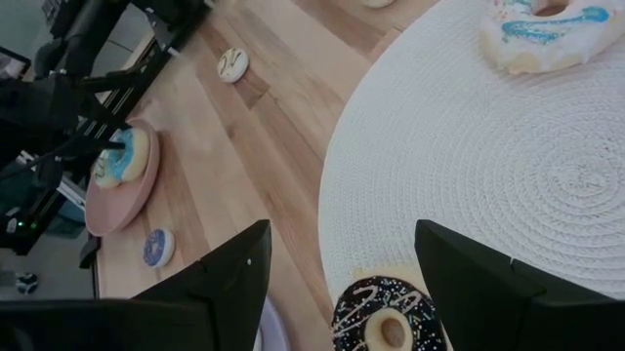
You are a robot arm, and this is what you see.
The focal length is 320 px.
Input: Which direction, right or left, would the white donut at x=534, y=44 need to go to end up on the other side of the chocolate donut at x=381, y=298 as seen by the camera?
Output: Left.
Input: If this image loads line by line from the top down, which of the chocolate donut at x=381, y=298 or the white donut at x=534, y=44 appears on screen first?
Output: The white donut.
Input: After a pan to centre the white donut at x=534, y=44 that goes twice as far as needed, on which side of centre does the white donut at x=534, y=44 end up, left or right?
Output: Left.
